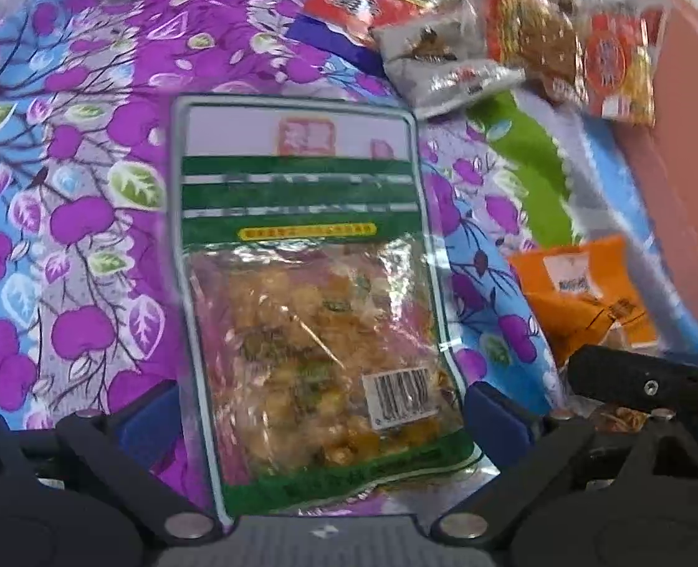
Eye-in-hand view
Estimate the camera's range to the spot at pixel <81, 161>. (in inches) about 6.8 inches
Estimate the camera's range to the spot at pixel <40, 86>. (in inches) about 7.2 inches
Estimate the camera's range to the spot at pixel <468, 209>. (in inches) about 7.1 inches
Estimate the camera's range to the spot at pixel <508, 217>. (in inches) about 8.9 inches
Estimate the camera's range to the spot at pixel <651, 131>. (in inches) about 10.8 inches
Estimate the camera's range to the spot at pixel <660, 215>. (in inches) about 10.3 inches
